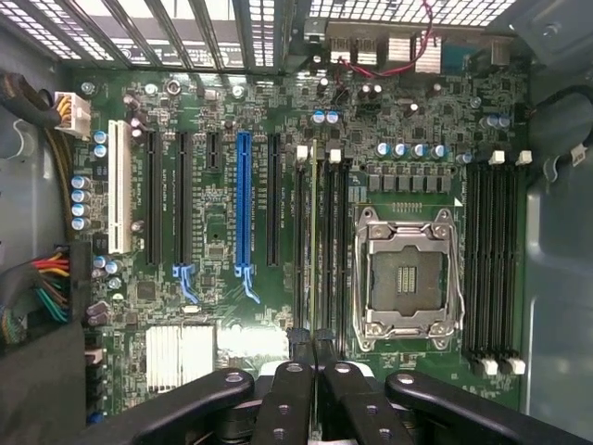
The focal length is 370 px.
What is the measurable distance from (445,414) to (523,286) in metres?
0.227

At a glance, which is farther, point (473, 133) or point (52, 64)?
point (473, 133)

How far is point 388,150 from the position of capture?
256mm

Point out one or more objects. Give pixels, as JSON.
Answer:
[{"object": "ram", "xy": [313, 241]}]

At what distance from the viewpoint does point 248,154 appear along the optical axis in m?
0.246

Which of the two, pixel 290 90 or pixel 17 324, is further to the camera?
pixel 290 90

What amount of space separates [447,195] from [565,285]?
3.72 inches

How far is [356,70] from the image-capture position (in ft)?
0.825

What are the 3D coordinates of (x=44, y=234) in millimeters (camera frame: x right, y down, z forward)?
(-157, 5, 226)

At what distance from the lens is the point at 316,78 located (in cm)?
25.5

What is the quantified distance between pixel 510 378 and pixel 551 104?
199mm

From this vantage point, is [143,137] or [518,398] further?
[518,398]

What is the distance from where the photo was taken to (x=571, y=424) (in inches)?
8.98

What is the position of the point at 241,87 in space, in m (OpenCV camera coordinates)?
(-0.038, -0.096, 0.251)

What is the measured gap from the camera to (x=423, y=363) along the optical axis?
266 millimetres

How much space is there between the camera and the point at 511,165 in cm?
25.3

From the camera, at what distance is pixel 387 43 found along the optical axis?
0.757 feet

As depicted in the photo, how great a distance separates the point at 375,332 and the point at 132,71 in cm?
24.7
